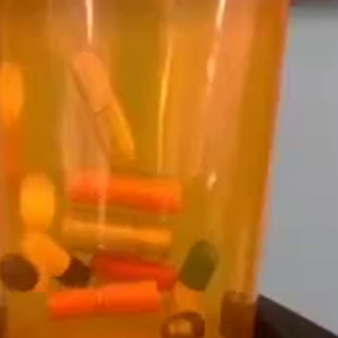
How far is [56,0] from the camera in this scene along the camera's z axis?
8.0cm

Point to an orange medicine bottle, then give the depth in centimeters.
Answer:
(136, 187), 8.4 centimeters

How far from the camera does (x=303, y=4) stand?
24.53 inches

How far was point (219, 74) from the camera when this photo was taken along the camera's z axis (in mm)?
84

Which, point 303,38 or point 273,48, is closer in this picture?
point 273,48

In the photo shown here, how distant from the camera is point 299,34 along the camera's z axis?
1.925ft

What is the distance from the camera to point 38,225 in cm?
8.5

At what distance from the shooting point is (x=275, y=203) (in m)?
0.445

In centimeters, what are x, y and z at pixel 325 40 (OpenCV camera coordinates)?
(12.9, -10.9, 59.0)

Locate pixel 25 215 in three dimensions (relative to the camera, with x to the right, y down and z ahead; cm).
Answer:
(-2.0, 0.6, 8.5)

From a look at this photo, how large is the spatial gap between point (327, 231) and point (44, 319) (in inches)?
14.63

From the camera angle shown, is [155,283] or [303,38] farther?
[303,38]

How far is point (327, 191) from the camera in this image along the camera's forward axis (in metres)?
0.463

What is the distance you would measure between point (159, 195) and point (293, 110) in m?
0.444

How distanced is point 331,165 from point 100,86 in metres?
0.419

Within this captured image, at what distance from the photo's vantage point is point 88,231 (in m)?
0.084

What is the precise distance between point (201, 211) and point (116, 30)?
26 mm
